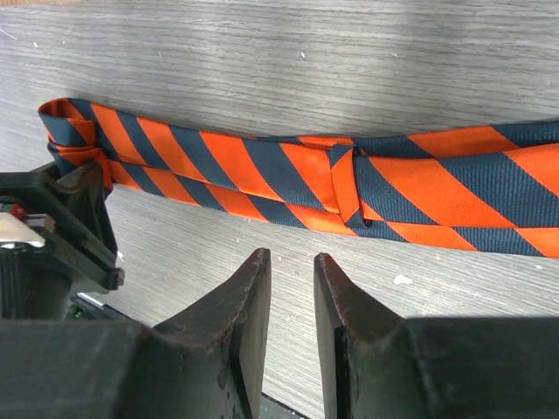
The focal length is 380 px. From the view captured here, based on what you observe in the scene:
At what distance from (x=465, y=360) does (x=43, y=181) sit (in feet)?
0.65

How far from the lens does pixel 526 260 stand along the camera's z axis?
0.549 ft

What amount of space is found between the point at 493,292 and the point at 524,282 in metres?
0.02

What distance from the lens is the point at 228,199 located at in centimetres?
23.7

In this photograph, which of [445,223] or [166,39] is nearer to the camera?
[445,223]

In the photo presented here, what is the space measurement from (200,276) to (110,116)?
14.0cm

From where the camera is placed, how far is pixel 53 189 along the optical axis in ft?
0.64

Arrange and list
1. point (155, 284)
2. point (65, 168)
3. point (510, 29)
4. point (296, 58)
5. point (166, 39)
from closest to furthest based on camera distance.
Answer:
1. point (510, 29)
2. point (296, 58)
3. point (166, 39)
4. point (65, 168)
5. point (155, 284)

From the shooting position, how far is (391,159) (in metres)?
0.17

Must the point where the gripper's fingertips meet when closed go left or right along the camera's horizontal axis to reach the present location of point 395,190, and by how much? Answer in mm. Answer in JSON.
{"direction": "right", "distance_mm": 48}

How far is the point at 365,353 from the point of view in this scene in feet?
0.14

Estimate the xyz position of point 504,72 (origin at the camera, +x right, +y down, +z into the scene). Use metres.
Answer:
(0.086, -0.052, 0.139)

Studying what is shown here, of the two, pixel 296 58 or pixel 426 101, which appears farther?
pixel 296 58

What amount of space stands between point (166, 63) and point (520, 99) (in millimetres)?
187

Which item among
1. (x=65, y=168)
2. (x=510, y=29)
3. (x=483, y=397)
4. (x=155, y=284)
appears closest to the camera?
(x=483, y=397)

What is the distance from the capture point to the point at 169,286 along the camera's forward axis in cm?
35.3

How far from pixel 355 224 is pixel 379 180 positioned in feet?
0.10

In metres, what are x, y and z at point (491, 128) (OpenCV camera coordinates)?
(0.086, -0.033, 0.148)

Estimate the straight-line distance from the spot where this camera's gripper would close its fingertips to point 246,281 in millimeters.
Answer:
43

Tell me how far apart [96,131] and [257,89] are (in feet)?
0.47

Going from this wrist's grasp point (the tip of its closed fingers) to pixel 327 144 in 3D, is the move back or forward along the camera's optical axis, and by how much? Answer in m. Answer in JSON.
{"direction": "forward", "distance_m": 0.040}

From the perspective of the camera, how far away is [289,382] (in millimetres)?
323

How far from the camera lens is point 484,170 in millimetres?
147

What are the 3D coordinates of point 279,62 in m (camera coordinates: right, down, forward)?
(0.000, -0.073, 0.188)

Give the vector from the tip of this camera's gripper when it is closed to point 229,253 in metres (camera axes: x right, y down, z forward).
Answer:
(-0.042, 0.013, 0.134)

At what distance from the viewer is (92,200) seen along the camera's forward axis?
0.858ft

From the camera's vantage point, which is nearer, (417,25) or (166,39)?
(417,25)
